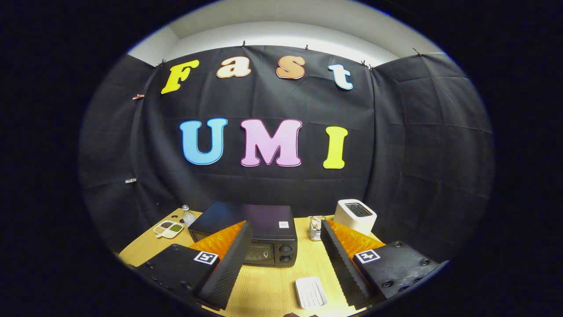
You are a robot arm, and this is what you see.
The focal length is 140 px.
camera range to the surface at <285, 229> (cm):
37.9
the surface at <216, 95> distance from viewpoint (cm):
74.4
camera depth of the surface at <292, 71> (cm):
82.8
camera-to-surface at <352, 75> distance (cm):
91.4
the surface at <381, 123> depth value (cm):
95.1
